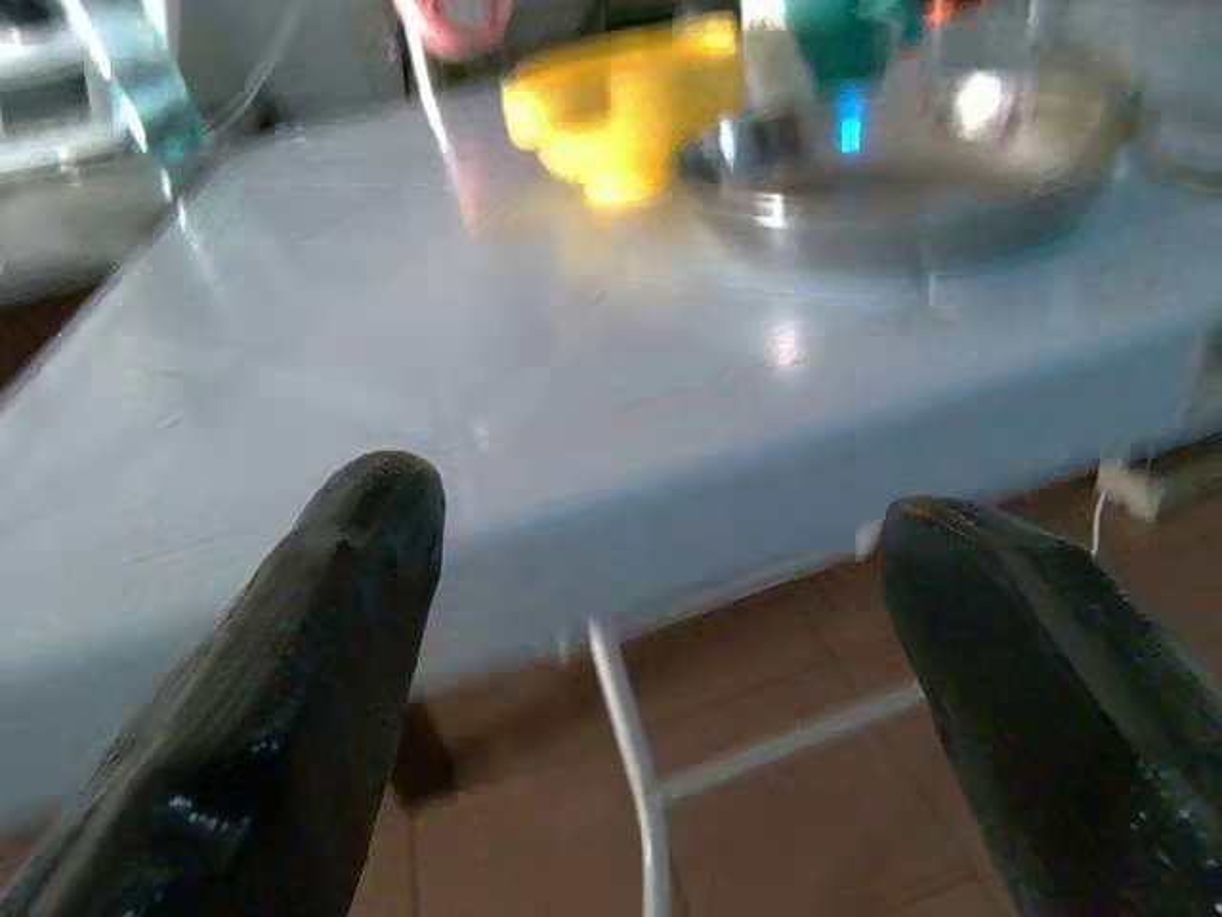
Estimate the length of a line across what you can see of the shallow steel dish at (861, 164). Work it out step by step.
Actual size ≈ 15.1 cm
Opposite edges: (680, 164), (1112, 164)
Apparent size = 1112 - 680 = 432 px
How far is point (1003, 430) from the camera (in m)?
0.208
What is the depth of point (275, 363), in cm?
31.1
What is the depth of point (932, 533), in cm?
9.0
